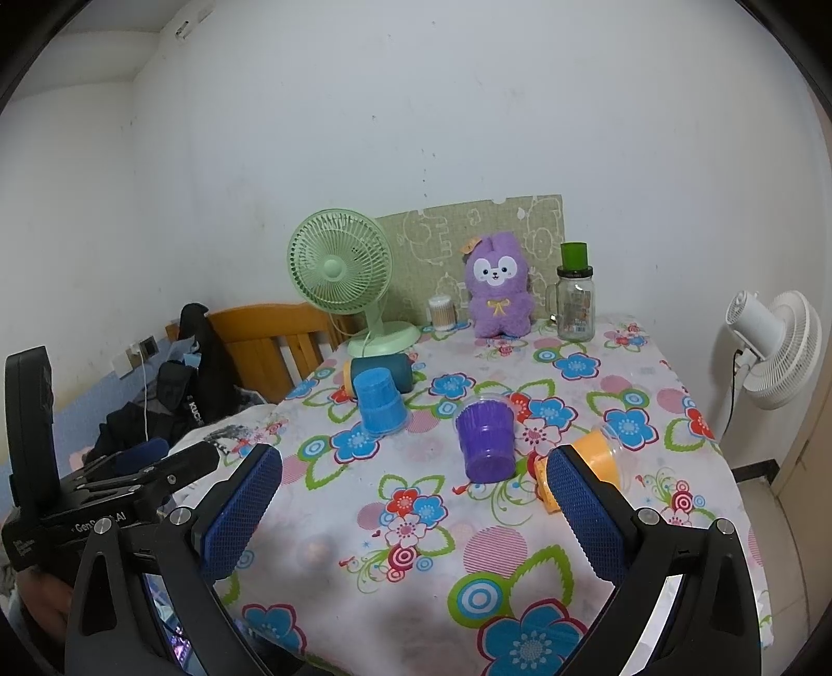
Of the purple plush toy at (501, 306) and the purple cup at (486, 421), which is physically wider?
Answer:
the purple plush toy
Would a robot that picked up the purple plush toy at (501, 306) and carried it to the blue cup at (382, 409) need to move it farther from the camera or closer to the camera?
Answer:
closer
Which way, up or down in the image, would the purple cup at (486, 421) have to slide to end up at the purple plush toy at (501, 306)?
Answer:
up
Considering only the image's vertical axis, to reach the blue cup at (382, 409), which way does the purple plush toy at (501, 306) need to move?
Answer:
down
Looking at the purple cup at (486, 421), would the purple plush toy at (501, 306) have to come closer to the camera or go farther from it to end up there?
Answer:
closer
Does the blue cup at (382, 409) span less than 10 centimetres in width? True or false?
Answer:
true
